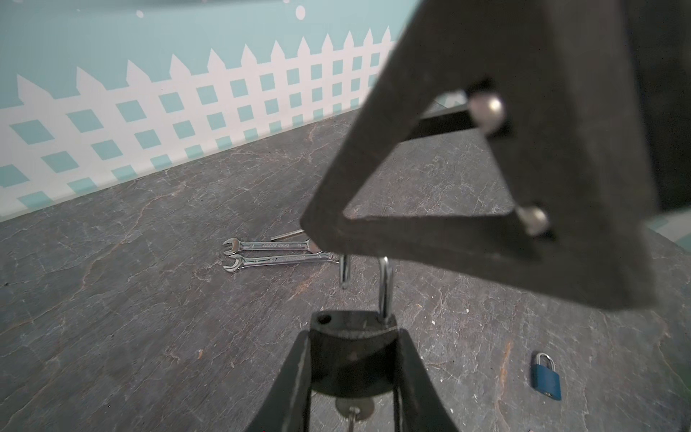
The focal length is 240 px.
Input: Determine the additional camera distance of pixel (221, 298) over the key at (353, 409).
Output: 21.4 centimetres.
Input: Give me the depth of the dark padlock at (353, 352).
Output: I'd estimate 8.4 centimetres.
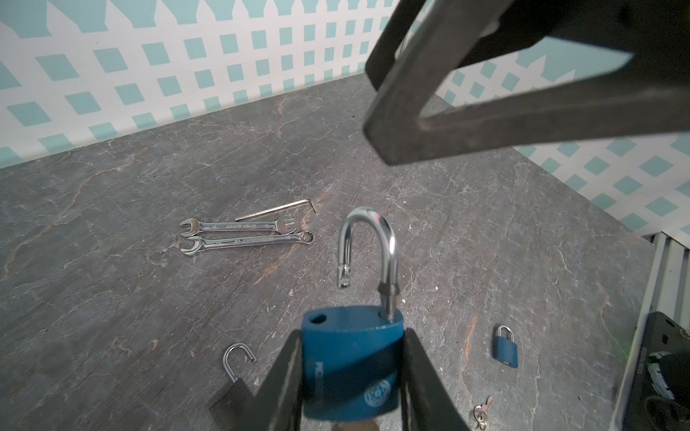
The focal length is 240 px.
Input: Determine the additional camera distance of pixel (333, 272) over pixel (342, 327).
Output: 23.8 centimetres.
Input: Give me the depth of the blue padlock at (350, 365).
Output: I'd estimate 8.4 centimetres.
